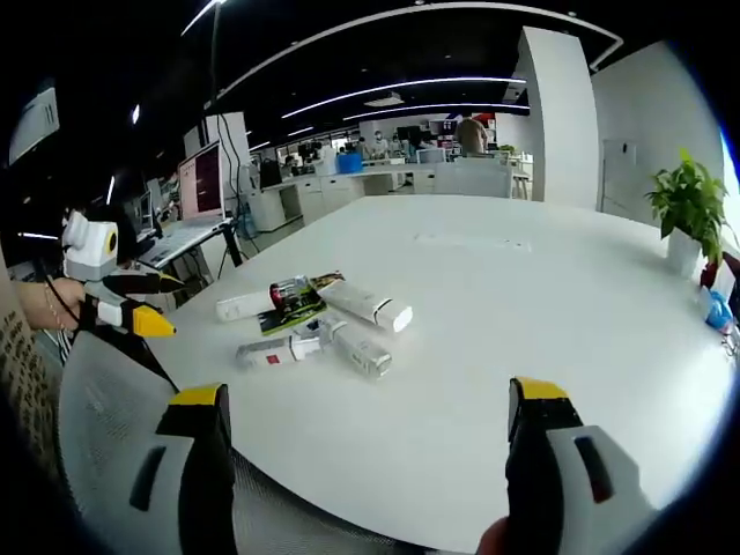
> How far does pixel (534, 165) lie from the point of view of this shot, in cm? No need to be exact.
The camera is 209 centimeters from pixel (534, 165).
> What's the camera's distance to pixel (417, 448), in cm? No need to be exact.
18 centimeters.
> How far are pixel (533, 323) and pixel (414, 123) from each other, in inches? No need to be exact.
Roughly 223 inches in a straight line.
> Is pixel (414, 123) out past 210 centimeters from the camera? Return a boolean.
True
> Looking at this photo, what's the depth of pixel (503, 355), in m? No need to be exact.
That's 0.25 meters.
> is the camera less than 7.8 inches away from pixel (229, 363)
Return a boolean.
False
